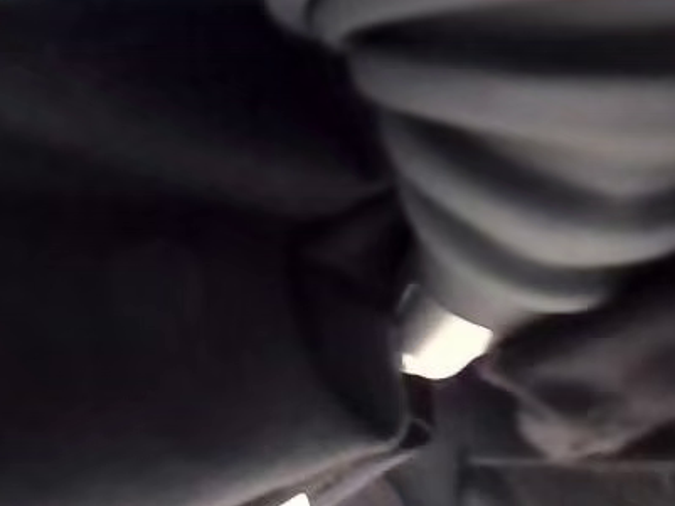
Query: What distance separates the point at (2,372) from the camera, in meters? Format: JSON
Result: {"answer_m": 0.056}
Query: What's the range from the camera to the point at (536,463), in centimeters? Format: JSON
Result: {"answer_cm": 12.8}
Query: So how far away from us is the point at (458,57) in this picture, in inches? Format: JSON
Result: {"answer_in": 2.6}
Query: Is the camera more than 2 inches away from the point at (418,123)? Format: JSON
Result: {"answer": true}
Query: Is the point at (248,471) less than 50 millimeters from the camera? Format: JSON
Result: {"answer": false}
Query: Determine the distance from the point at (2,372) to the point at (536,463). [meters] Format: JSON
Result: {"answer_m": 0.117}
